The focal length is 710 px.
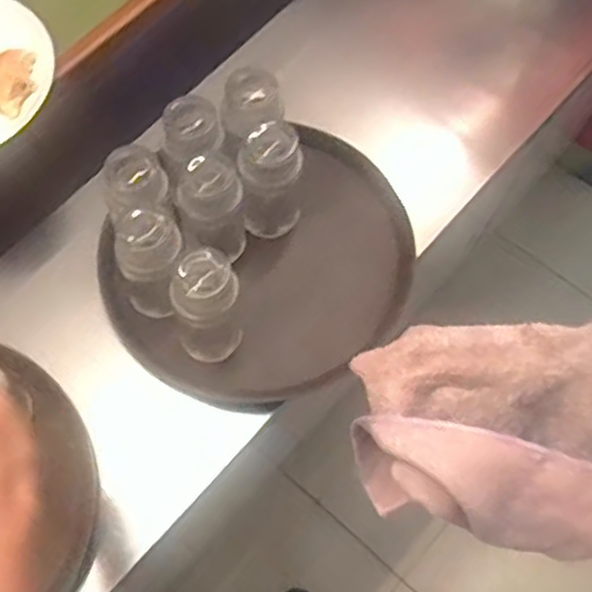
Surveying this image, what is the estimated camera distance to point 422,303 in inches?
83.52

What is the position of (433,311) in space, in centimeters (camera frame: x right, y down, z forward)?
(38.6, 4.8, 211.4)

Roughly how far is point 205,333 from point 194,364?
3.7 cm

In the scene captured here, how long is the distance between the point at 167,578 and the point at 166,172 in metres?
1.84

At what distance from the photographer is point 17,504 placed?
0.47 m

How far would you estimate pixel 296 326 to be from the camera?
2.647 feet

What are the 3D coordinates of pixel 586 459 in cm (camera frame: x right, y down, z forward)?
(19.1, 11.0, 50.3)

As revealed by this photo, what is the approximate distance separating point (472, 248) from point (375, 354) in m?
1.56

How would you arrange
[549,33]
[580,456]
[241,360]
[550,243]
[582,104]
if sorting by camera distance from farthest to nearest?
1. [550,243]
2. [582,104]
3. [549,33]
4. [241,360]
5. [580,456]

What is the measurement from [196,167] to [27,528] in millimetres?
369

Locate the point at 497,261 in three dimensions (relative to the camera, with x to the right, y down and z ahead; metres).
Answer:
(0.548, -0.094, 2.063)

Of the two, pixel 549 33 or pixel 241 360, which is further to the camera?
pixel 549 33

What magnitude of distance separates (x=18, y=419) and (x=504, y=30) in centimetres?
132.6

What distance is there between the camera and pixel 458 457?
0.50 m

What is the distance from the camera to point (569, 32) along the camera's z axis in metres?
1.44

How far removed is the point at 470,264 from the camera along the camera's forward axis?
207.4 centimetres

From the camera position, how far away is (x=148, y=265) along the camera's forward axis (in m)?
0.69

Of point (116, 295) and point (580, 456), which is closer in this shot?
point (580, 456)

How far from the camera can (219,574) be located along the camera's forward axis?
2.25m

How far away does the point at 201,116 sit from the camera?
73.1 cm

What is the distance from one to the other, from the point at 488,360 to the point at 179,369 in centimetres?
33.7

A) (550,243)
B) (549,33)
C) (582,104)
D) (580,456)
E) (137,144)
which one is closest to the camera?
(580,456)

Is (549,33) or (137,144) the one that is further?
(549,33)
